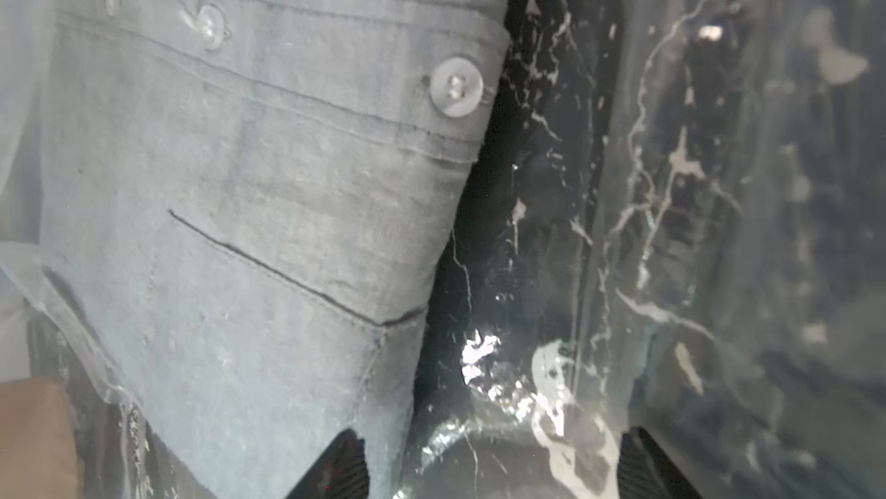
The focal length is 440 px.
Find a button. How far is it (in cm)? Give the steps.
Pixel: (457, 85)
Edges: (432, 100), (481, 75)
Size in pixels = √((481 − 432)² + (100 − 75)²) = 55 px
Real size ≈ 1.3 cm
Distance from the camera = focal length × real size ÷ size in pixels = 440 × 1.3 ÷ 55 = 10.4 cm
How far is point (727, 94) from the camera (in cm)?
9.4
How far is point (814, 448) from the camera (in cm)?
8.8
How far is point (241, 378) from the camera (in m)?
0.143
